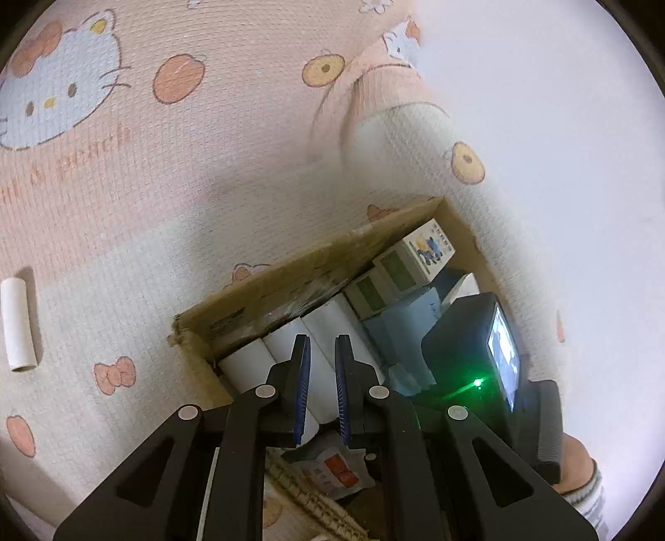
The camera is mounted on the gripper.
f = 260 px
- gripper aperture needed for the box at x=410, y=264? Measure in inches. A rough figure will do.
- ~2in.
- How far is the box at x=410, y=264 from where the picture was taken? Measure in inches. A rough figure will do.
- ~9in.
